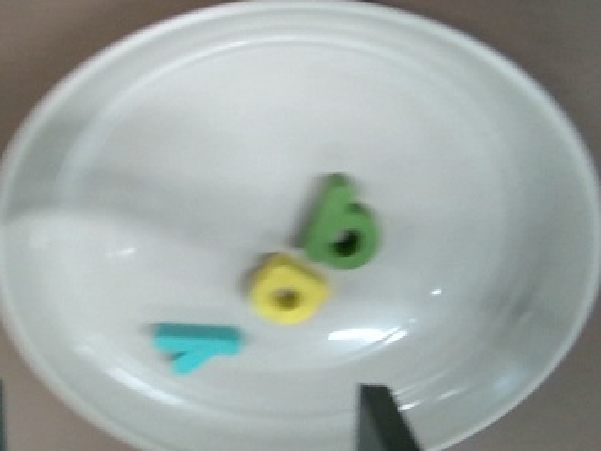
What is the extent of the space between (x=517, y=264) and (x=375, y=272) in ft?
0.16

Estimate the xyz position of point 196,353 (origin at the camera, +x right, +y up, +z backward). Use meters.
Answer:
(-0.041, -0.050, -0.258)

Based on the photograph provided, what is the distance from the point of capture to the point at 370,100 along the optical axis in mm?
198

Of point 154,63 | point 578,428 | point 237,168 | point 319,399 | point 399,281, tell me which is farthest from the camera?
point 578,428

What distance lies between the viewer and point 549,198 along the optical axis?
210mm

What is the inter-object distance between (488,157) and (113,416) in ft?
0.56

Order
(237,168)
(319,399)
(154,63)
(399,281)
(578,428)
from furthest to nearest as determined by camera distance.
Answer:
(578,428) > (319,399) > (399,281) > (237,168) > (154,63)

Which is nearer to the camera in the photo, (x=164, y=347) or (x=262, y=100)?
(x=262, y=100)

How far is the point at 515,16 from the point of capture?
194 mm

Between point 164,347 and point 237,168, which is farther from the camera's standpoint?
point 164,347

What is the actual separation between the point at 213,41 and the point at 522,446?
23.2cm

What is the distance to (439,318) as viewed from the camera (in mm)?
252

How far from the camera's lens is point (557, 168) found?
201 millimetres

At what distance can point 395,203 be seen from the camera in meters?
0.23

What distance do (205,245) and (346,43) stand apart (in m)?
0.09

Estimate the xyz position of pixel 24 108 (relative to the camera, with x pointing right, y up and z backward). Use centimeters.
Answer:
(-9.0, 3.8, -20.3)

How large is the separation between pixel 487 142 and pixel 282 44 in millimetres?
69

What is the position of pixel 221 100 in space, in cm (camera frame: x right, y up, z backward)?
(-2.4, 3.8, -19.7)

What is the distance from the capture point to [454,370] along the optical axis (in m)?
0.26

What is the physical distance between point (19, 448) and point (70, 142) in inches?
7.18

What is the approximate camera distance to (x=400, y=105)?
0.651ft

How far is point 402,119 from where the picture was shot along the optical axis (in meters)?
0.20

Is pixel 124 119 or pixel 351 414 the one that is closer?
pixel 124 119
